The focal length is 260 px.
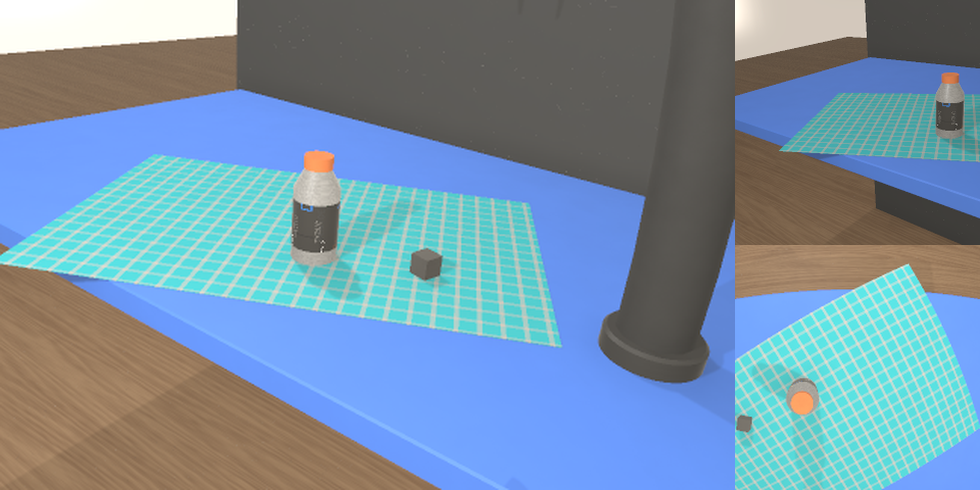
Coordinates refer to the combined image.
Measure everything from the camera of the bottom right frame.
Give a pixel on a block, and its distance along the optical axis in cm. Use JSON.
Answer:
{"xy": [744, 423], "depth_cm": 40.1}

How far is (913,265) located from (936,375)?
2.821 ft

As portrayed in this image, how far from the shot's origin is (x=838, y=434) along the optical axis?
0.46 m

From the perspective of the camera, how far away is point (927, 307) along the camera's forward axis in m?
0.48

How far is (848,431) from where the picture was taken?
0.46 meters

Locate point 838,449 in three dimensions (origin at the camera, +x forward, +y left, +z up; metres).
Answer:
(0.459, 0.033, -0.153)

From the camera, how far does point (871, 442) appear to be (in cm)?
47.1

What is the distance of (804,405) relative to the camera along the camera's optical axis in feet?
1.09

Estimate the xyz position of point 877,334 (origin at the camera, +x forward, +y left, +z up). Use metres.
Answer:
(0.461, -0.036, 0.060)

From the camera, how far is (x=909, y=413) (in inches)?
18.98

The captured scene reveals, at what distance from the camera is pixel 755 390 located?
0.42 meters

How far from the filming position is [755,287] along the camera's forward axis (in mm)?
1040

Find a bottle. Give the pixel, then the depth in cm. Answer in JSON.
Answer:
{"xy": [802, 396], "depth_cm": 33.1}
